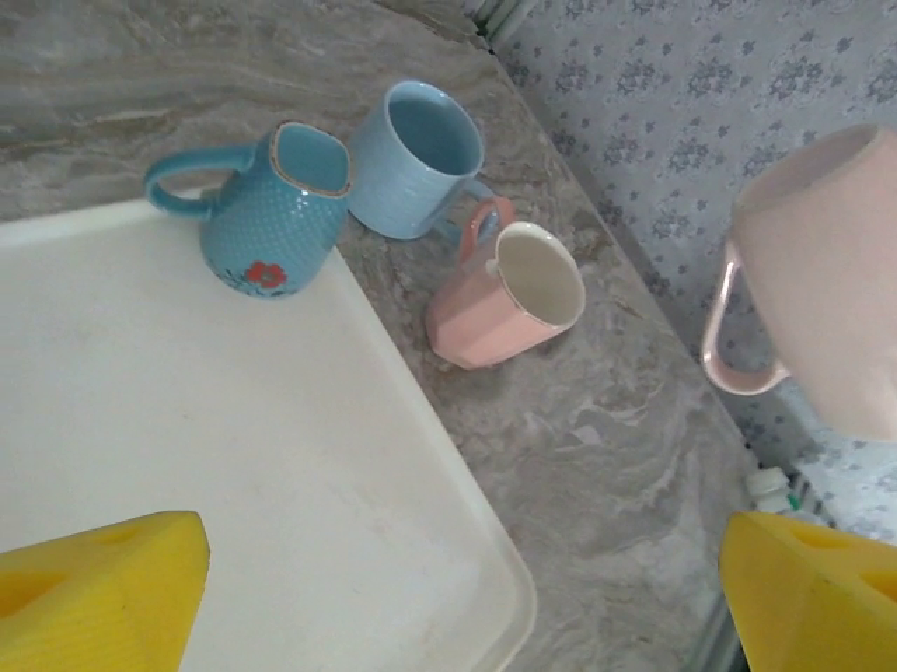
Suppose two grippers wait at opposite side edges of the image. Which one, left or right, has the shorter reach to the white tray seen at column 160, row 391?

Left

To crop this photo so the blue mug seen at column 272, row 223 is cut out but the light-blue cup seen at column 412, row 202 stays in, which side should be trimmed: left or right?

Left

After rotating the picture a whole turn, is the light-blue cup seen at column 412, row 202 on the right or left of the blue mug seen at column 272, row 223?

Right

